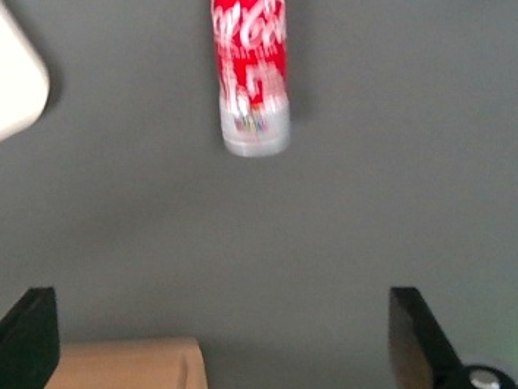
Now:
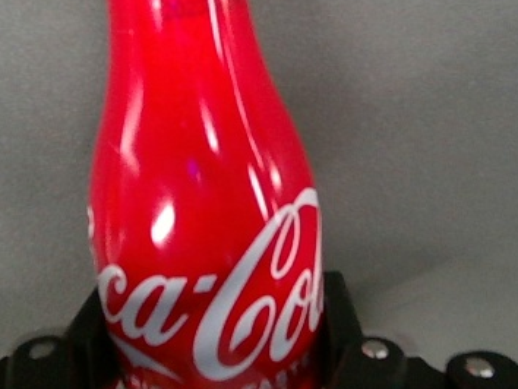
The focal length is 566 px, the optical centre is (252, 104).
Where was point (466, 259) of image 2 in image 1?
[342, 43]
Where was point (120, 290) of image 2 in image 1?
[220, 15]
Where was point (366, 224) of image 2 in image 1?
[304, 24]
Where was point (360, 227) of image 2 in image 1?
[301, 25]
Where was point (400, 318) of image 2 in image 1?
[315, 65]
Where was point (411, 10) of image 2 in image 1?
out of view
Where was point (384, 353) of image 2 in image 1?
on the gripper
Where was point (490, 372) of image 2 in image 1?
on the gripper
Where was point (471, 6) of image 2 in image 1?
out of view
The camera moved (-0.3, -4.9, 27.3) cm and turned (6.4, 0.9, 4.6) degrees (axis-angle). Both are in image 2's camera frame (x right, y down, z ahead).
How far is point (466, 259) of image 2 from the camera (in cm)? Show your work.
In image 1: (342, 43)
Lens distortion: small
Without the rotation = (342, 43) rotated by (-6.4, -0.9, -4.6) degrees = (330, 100)
Parallax in y = 100 - 259 = -159 px
Pixels from centre = 100 - 104 = -4 px
Depth = (focal length * move down - pixels from centre * move ahead) / parallax = (566 * (-4.9) - (-4) * 27.3) / (-159) = (-2773.4 - (-109.2)) / (-159) = -2664.2 / (-159) = 16.8 cm
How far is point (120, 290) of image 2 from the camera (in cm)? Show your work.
In image 1: (220, 15)
Lens distortion: small
Without the rotation = (220, 15) rotated by (-6.4, -0.9, -4.6) degrees = (207, 82)
Parallax in y = 82 - 290 = -208 px
Pixels from centre = 82 - 104 = -22 px
Depth = (focal length * move down - pixels from centre * move ahead) / parallax = (566 * (-4.9) - (-22) * 27.3) / (-208) = (-2773.4 - (-600.6)) / (-208) = -2172.8 / (-208) = 10.4 cm
